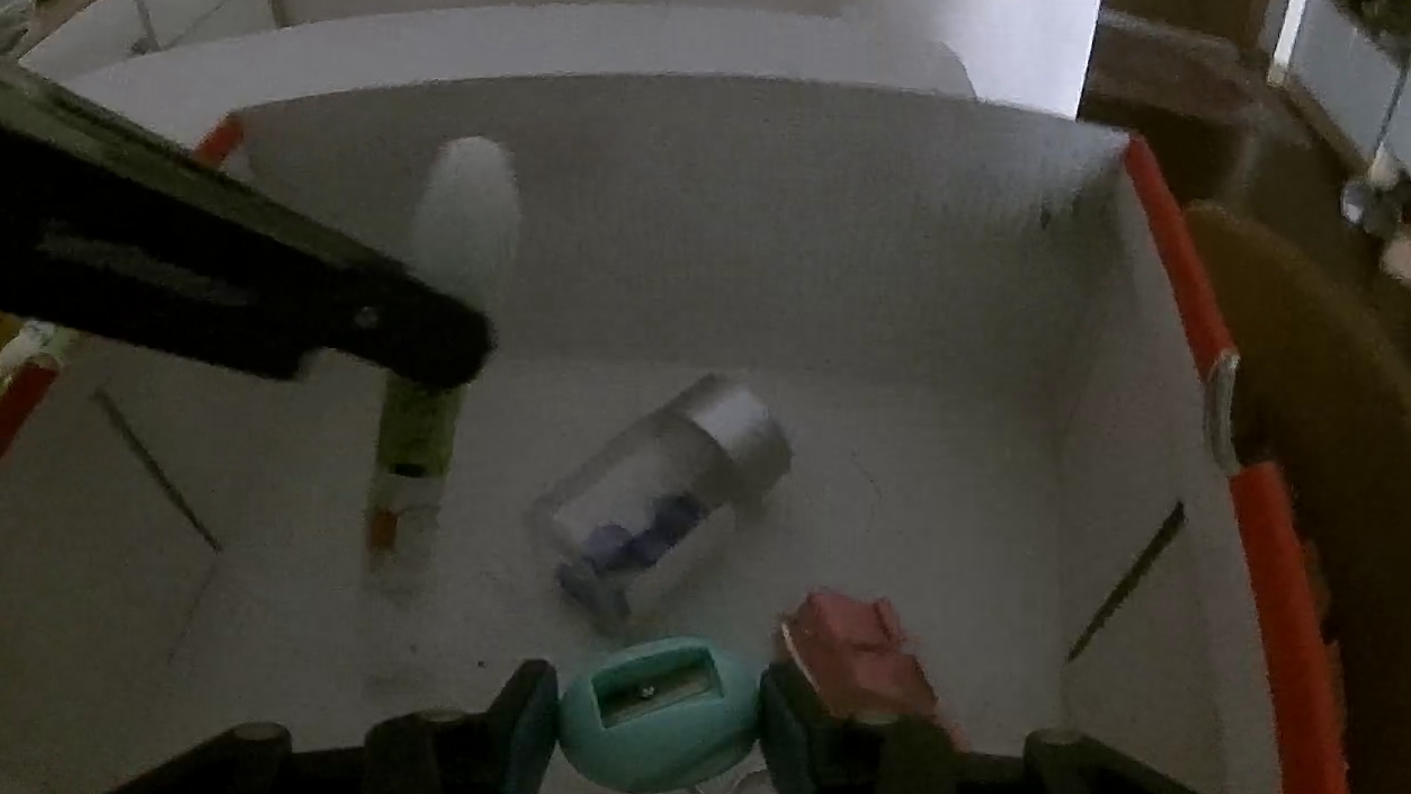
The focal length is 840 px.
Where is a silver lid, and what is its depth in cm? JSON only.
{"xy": [747, 433], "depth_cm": 22.6}
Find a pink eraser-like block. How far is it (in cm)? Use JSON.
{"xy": [860, 653], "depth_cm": 19.3}
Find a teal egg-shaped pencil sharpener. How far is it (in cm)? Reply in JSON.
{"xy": [658, 715], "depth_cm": 12.3}
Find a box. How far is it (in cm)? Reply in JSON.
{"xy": [1176, 304], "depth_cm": 15.5}
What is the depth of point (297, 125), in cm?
23.0
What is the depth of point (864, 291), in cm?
24.8
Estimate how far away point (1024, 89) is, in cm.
105.5
